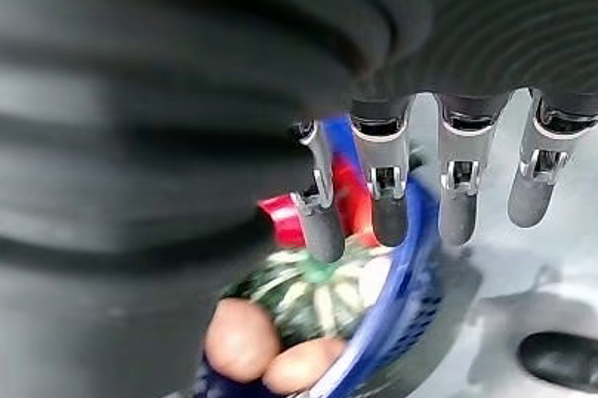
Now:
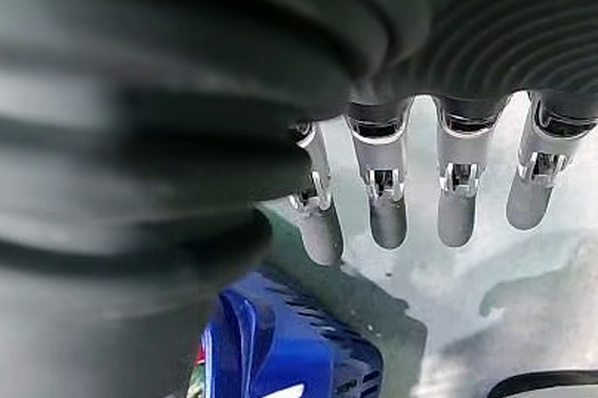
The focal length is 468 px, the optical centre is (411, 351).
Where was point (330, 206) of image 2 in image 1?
on the gripper
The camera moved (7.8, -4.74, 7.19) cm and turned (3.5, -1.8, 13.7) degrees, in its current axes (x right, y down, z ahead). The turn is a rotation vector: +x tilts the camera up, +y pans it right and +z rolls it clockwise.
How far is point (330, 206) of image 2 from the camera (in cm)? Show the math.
In image 1: it moves with the camera, so can't triangulate
Estimated depth ≈ 14.9 cm
